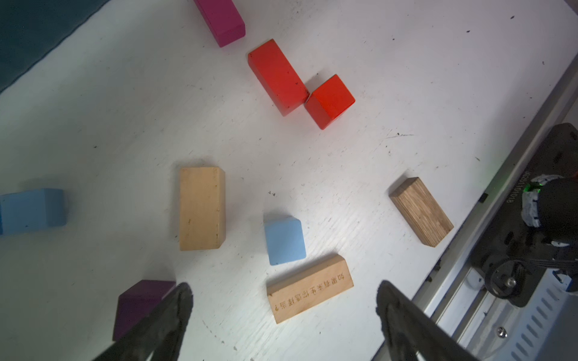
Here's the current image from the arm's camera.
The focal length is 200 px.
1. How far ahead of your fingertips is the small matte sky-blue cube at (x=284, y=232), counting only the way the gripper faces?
About 2.5 inches, forward only.
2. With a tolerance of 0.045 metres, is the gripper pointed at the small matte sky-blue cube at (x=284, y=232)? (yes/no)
yes
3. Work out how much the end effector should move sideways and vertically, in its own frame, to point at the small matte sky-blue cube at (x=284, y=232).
The gripper should go 0.1 inches left and 0.9 inches down.
